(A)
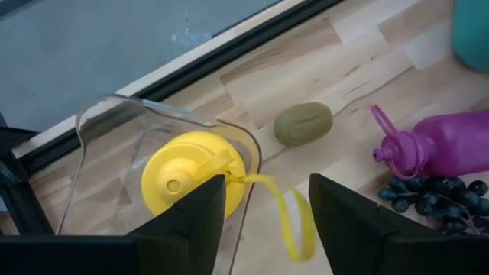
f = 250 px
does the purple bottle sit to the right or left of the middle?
right
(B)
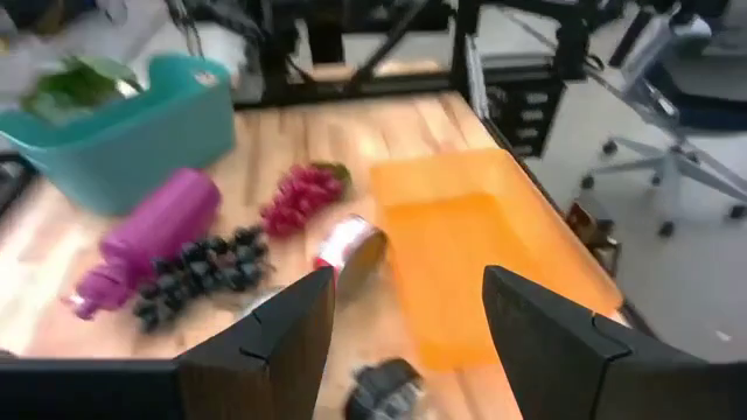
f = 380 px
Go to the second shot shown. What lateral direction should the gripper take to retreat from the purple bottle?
right
